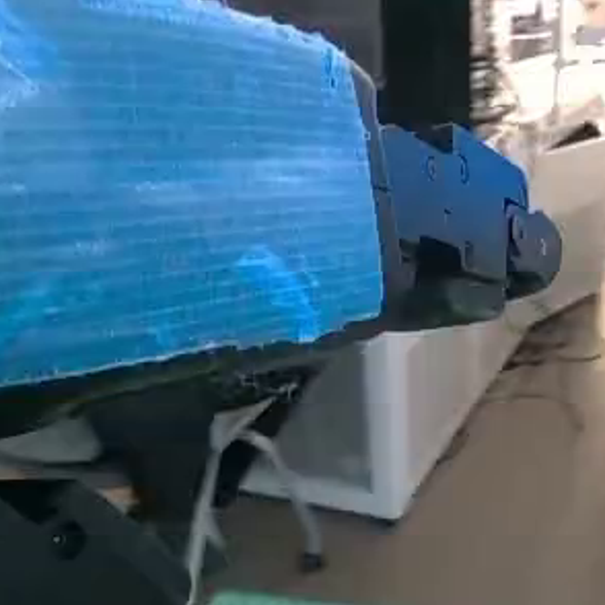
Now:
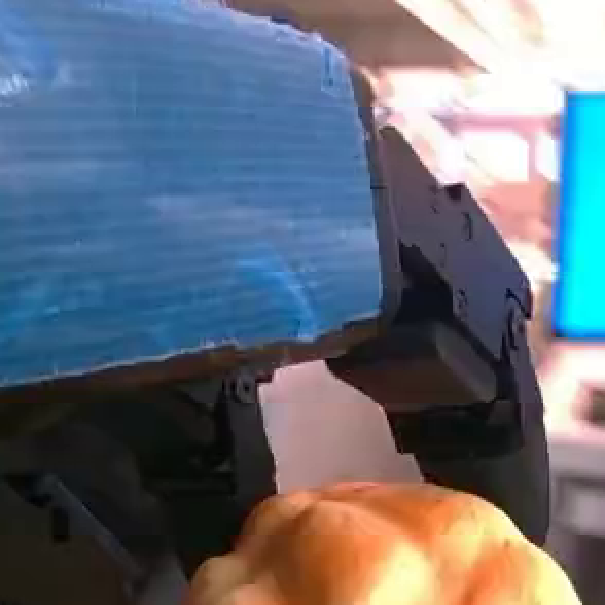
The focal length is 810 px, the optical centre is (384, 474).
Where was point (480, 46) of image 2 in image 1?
out of view
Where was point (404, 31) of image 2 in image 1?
out of view
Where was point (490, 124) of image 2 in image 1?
out of view
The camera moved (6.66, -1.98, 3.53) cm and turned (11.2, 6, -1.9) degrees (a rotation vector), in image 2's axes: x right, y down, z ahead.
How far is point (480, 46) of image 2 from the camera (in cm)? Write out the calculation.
In image 1: out of view, so can't triangulate
Depth by eye ≈ 256.8 cm
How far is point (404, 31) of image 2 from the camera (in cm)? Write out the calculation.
In image 1: out of view, so can't triangulate
Depth by eye ≈ 265.0 cm
